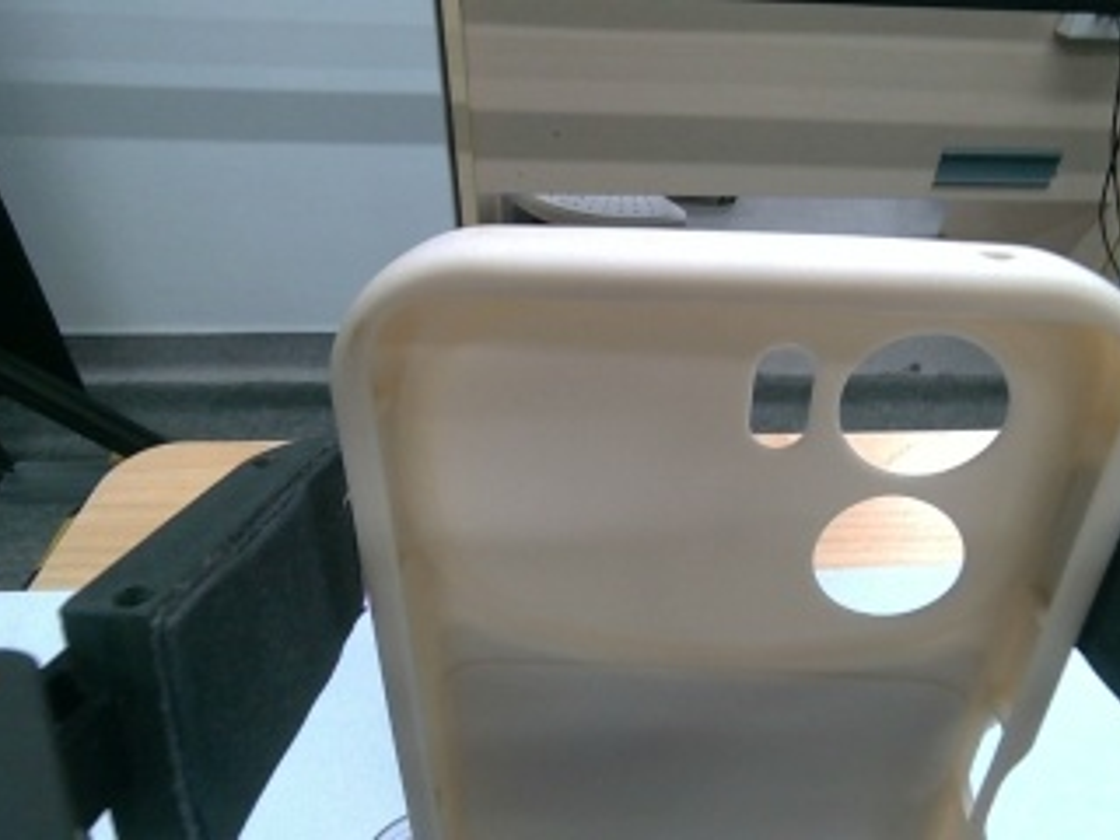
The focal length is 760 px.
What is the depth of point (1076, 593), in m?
0.081
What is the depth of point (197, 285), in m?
1.297
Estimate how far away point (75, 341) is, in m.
1.345
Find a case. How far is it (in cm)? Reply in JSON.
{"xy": [645, 691], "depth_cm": 9.5}
